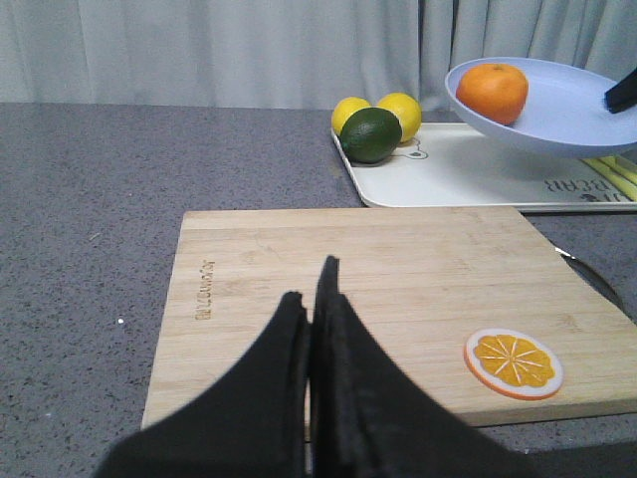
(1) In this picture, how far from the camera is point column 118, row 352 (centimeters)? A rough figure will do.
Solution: About 32 centimeters from the camera.
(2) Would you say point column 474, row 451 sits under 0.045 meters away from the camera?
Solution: No
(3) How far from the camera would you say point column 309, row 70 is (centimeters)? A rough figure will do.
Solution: Close to 79 centimeters.
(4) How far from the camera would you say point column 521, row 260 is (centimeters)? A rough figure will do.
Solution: That's 42 centimeters.
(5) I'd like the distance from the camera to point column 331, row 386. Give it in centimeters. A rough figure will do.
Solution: Close to 9 centimeters.
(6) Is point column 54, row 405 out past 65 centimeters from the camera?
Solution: No
